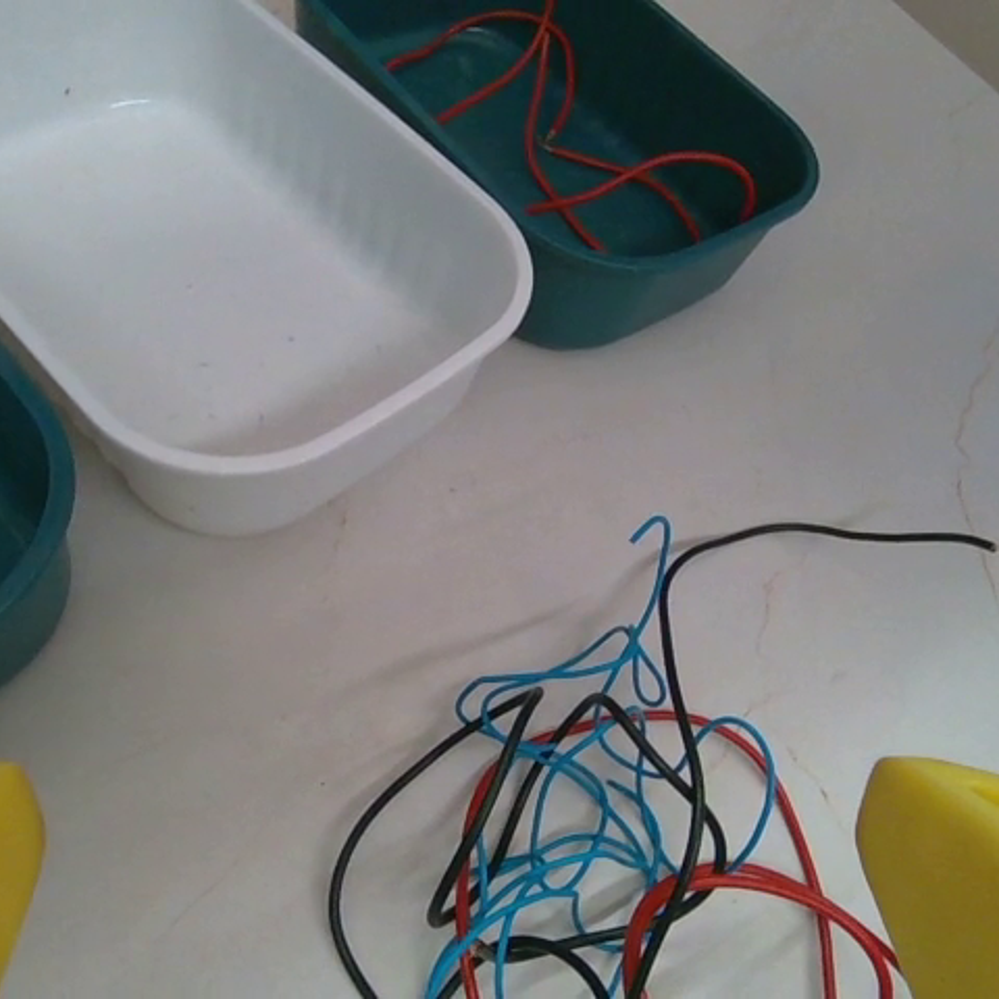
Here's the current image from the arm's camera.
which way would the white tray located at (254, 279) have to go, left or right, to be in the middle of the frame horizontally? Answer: right
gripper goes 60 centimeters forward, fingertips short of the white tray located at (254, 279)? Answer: no
